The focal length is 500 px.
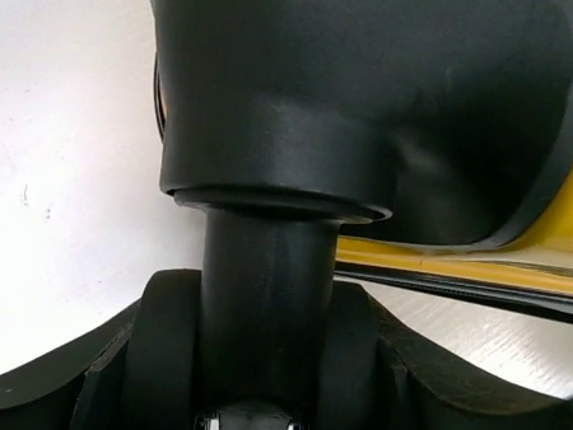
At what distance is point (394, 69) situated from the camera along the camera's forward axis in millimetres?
80

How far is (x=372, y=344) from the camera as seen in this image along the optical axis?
97 millimetres

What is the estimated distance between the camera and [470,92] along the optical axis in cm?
8.2

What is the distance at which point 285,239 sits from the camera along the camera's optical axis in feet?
0.290

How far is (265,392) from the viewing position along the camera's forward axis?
0.297 ft

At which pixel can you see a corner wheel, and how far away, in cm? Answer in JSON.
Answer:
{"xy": [166, 402], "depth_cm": 9.0}

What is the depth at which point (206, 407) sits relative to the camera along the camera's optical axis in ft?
0.311

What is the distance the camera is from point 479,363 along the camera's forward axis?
0.972 ft

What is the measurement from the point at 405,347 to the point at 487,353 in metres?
0.234

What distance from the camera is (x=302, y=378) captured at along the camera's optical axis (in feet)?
0.301

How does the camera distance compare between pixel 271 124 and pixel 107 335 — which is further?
pixel 107 335

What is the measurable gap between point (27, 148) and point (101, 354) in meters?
0.235

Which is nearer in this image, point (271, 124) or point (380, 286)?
point (271, 124)

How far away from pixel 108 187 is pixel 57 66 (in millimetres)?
78

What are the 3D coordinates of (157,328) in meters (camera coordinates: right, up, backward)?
(-0.025, -0.022, -0.096)

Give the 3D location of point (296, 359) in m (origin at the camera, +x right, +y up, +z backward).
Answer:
(0.002, -0.027, -0.091)
